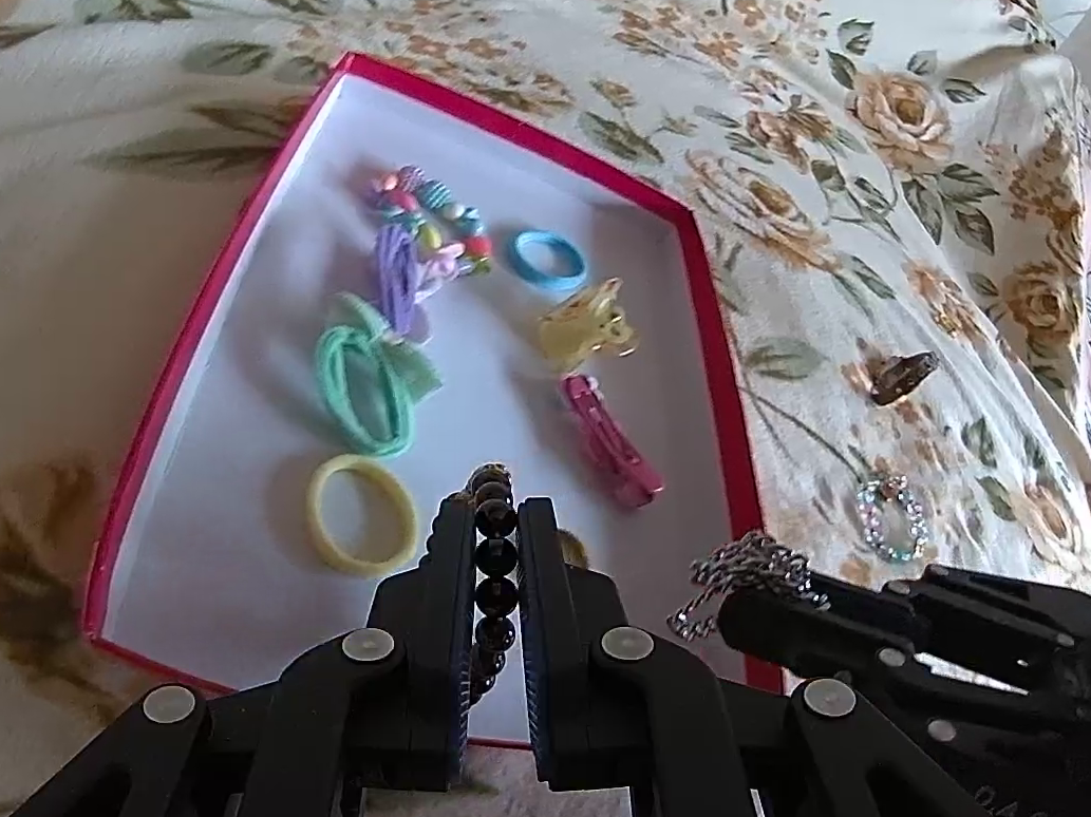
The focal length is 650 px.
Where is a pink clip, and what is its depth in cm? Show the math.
Pixel: (634, 481)
Edge pixels: (563, 377), (649, 503)
Span in the image = √((649 − 563)² + (503 − 377)²) = 153 px
Actual span ≈ 6.0 cm
Depth = focal length × actual span / span in the image = 650 × 6.0 / 153 = 25.5 cm
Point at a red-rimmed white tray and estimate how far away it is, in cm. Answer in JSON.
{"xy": [206, 587], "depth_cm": 16.1}
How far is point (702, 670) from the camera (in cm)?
7.4
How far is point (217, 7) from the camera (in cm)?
35.4
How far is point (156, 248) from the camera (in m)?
0.217
